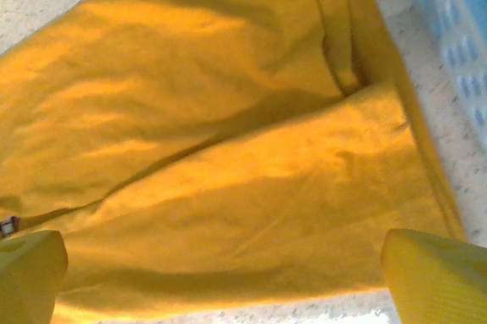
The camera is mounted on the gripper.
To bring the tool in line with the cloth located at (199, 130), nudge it left.
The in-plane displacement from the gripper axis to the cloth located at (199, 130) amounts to 0.5 in to the left and 1.0 in down.
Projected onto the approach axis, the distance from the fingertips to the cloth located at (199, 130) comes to 4.8 in.
